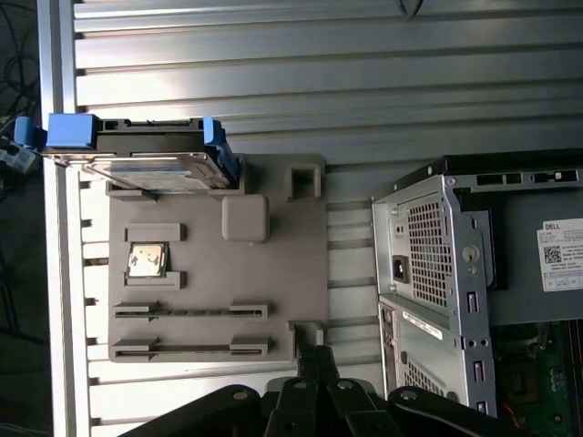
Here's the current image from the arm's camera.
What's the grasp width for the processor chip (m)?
0.04 m
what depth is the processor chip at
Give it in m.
0.35 m
